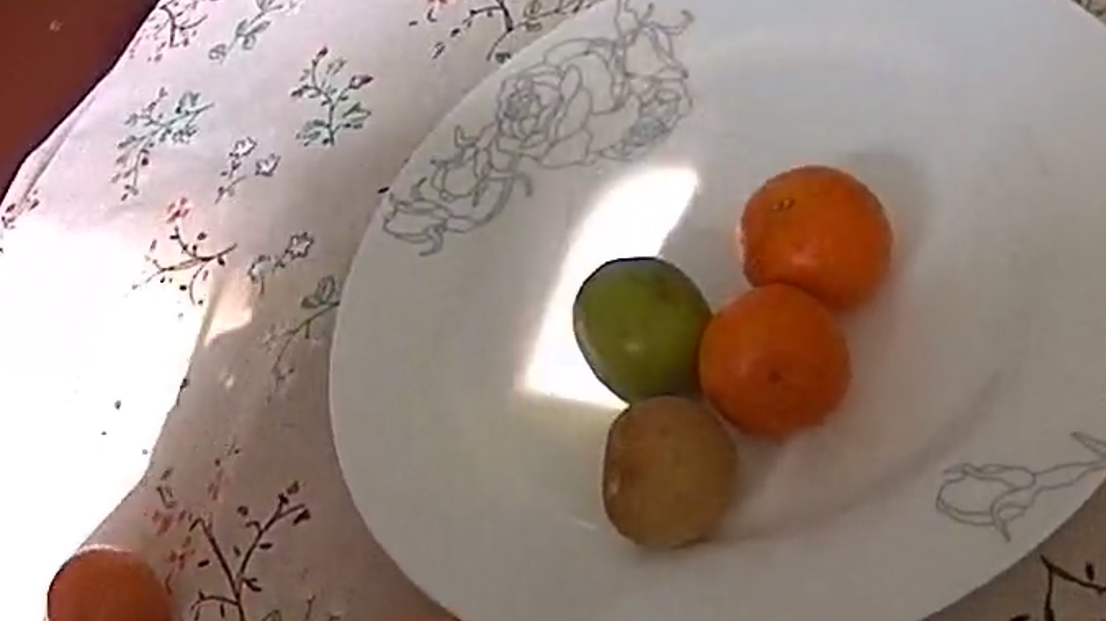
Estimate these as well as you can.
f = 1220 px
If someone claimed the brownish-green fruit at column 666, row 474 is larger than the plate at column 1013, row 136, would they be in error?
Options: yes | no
yes
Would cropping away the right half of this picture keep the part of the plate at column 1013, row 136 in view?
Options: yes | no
no
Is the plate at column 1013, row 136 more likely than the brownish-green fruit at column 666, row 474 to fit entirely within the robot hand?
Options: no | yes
no
